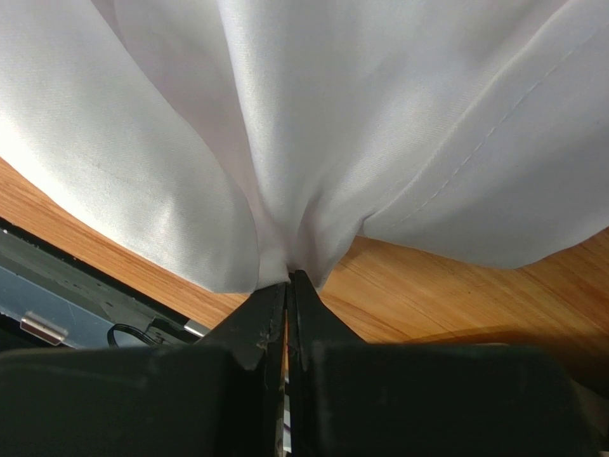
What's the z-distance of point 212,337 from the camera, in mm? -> Point 212,337 sits about 85 mm away.
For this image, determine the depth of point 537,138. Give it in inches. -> Point 537,138 sits about 3.5 in away.
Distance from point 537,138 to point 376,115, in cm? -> roughly 3.6 cm
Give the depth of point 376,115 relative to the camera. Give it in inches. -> Somewhere near 4.1 in.
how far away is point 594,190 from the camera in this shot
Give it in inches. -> Roughly 3.8 in from the viewpoint.
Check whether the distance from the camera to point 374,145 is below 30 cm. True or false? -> True.
